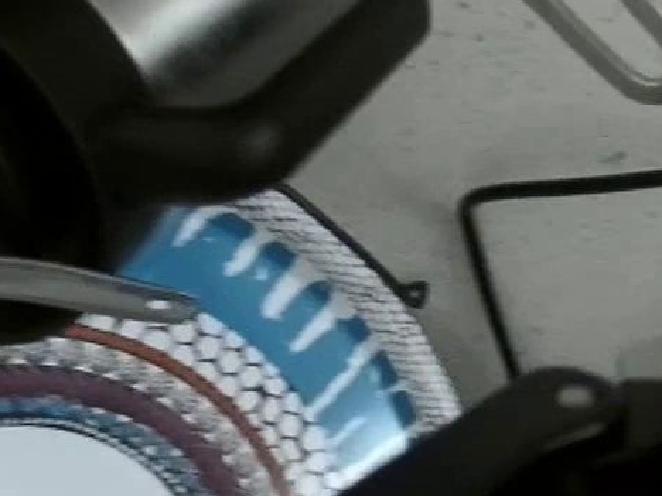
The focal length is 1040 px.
### Give the depth of point (310,284) relative to the camera. Roughly is fine.
Its depth is about 50 centimeters.

### If you stretched a string from point (560,307) straight to point (40,250), how long would it be? Roughly is fine.
About 25 centimeters apart.

### What's the depth to point (539,177)? Roughly is fine.
The camera is 44 centimeters from point (539,177).

### How much distance separates the camera from point (518,423)? Roughly is fine.
Estimated at 11 centimeters.

### How far into the scene is point (38,468), counting from the camera? Roughly is fine.
Point (38,468) sits about 49 centimeters away.

### Ranking point (457,166) and point (40,250) by distance from the camera, which comes out farther?
Point (457,166) is further.

### Let me know the depth of point (560,307). Roughly is fine.
About 48 centimeters.

